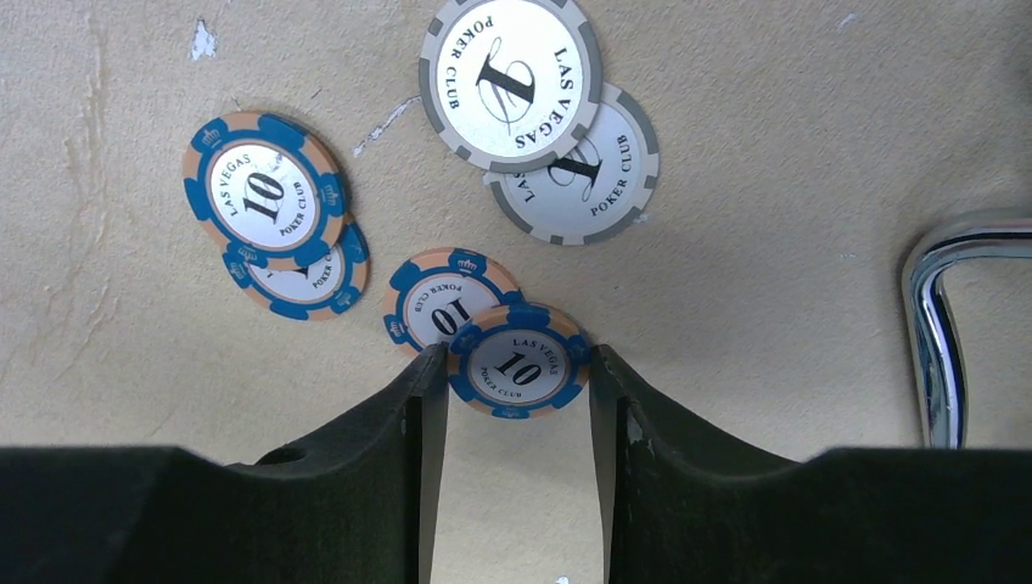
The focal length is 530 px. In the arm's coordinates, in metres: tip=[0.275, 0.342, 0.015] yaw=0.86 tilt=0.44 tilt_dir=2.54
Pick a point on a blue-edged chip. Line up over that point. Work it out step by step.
Blue-edged chip: at (517, 358)
Going straight down, the gripper lands at: (520, 354)
Error right in the image ~ -0.001 m
Error up in the image ~ 0.001 m
Image right, in the arm's axes = (cos(yaw), sin(yaw)) = (cos(0.86), sin(0.86)) = (0.652, 0.758)
Image up, in the arm's axes = (-sin(yaw), cos(yaw)) = (-0.758, 0.652)
Move = error right * image right + error up * image up = -0.001 * (0.652, 0.758) + 0.001 * (-0.758, 0.652) = (-0.001, 0.000) m
Target = tip + move = (0.275, 0.342) + (-0.001, 0.000) = (0.274, 0.342) m
Length of the move = sqrt((-0.001)**2 + 0.000**2) = 0.001 m
Already lined up (within 0.02 m)? 0.001 < 0.02, so yes
